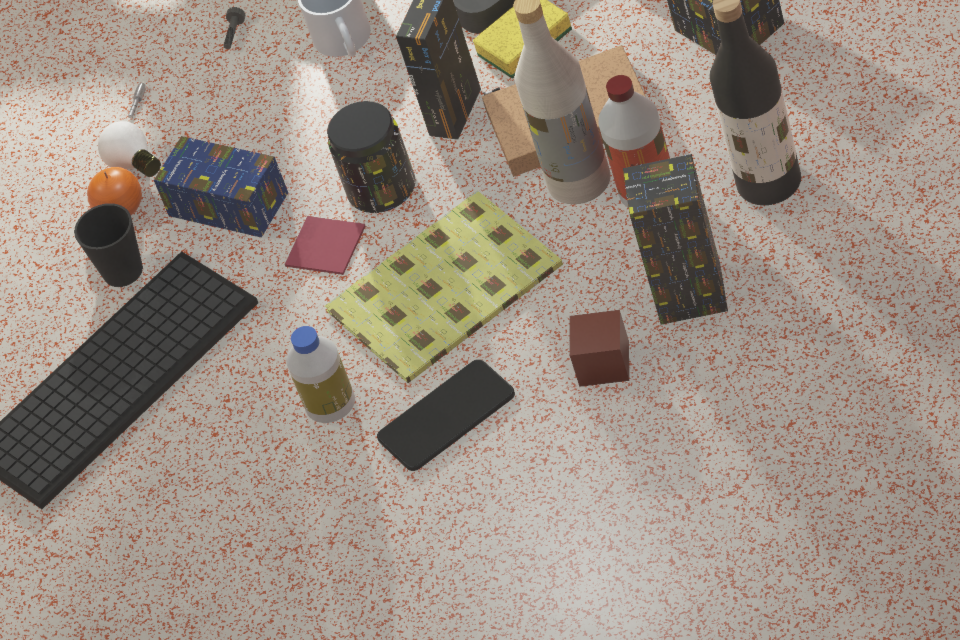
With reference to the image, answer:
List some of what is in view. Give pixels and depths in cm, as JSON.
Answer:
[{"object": "tile", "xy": [325, 245], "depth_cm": 447.1}, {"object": "bottle", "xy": [558, 112], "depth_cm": 431.3}]

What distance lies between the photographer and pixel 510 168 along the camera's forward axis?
14.670ft

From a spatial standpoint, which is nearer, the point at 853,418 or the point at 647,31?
the point at 853,418

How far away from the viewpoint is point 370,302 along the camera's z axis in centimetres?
439.4

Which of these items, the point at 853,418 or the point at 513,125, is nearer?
the point at 853,418

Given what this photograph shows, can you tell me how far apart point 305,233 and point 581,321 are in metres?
0.415

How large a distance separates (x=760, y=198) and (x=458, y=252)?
0.355m

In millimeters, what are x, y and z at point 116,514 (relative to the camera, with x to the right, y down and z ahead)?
(-410, 219, 4289)

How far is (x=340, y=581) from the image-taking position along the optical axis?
13.653 feet

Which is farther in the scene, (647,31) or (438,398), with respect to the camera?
(647,31)

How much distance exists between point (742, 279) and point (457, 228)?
0.353m

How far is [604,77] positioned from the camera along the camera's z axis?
14.793ft

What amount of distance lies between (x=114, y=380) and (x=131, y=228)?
7.37 inches

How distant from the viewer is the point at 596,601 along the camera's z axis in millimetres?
4071

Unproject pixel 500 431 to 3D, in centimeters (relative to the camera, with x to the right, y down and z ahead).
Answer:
(2.3, 12.4, 424.5)

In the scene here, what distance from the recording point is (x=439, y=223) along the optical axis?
4448 mm

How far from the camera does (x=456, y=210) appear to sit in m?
4.455

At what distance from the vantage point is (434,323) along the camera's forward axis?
435.3 centimetres
